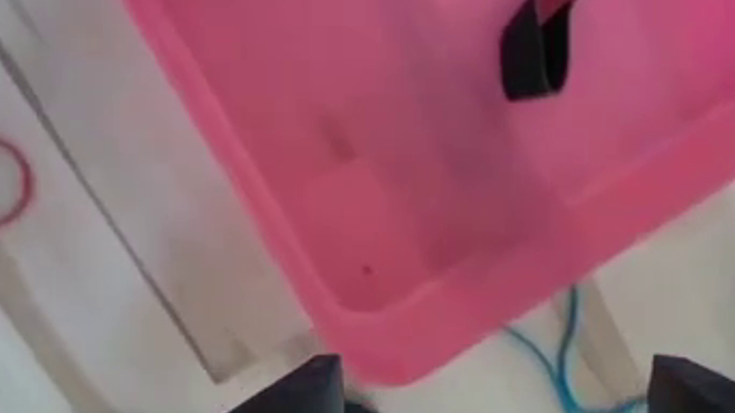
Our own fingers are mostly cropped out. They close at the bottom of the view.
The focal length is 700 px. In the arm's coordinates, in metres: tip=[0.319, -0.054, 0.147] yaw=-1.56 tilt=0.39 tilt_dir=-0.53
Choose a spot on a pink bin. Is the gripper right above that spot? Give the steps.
Pink bin: at (443, 196)
Spot straight below the gripper: (384, 311)
Gap right in the picture ≈ 0.023 m
Gap up in the picture ≈ 0.044 m
Picture right, in the arm's axes = (cos(yaw), sin(yaw)) = (cos(-1.56), sin(-1.56)) = (0.011, -1.000)
Picture up, in the arm's axes = (-sin(yaw), cos(yaw)) = (1.000, 0.011)
Move = gap right · picture right + gap up · picture up = 0.023 · (0.011, -1.000) + 0.044 · (1.000, 0.011) = (0.044, -0.023) m
New position = tip + move = (0.319, -0.054) + (0.044, -0.023) = (0.363, -0.077) m
Length of the move = √(0.044² + (-0.023)²) = 0.050 m
Lined up (within 0.02 m)? 0.050 ≥ 0.02, so no
